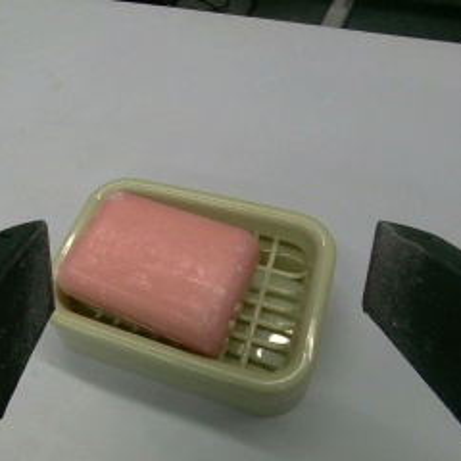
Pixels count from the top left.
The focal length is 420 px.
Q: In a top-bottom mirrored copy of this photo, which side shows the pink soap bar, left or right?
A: left
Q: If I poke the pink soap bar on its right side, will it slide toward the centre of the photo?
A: no
